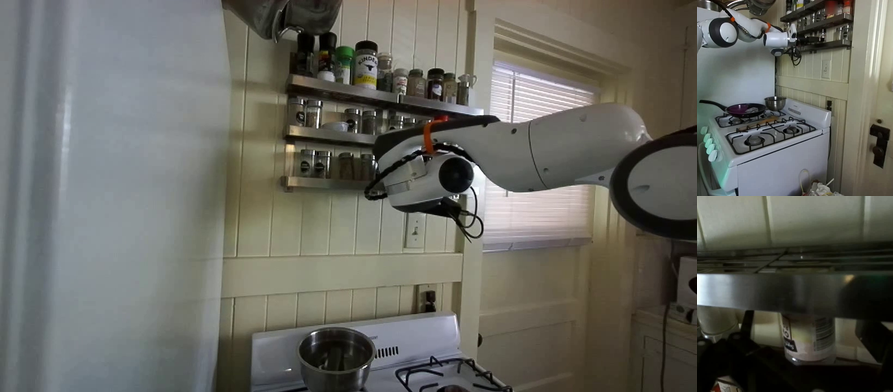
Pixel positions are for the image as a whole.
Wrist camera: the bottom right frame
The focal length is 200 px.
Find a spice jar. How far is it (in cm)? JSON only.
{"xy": [807, 338], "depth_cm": 14.9}
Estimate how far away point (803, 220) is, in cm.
17.6
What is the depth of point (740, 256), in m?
0.20
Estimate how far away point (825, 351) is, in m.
0.15
